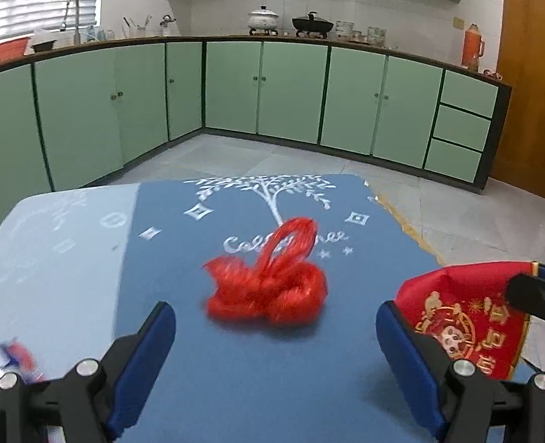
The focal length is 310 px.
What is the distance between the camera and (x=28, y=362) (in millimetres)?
151

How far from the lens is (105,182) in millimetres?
1541

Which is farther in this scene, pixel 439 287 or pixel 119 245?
pixel 119 245

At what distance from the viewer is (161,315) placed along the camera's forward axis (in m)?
0.10

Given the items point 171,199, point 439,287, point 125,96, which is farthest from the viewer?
point 125,96

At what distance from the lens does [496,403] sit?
0.06 meters

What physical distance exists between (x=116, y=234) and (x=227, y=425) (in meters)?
0.23

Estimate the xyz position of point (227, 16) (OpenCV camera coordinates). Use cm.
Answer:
(-41.0, -183.1, 228.6)

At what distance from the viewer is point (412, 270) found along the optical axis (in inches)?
11.21

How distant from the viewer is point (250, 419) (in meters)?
0.15

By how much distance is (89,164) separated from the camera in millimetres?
1371

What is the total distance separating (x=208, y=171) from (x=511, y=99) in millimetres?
2335

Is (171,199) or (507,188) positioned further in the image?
(507,188)

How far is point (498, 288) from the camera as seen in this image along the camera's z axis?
0.401 feet

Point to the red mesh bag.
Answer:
(267,288)

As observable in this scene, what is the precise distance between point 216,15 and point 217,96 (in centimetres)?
96.5

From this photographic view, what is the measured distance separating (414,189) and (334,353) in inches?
66.90

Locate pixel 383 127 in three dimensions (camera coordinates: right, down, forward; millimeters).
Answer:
(706, -599, 1805)
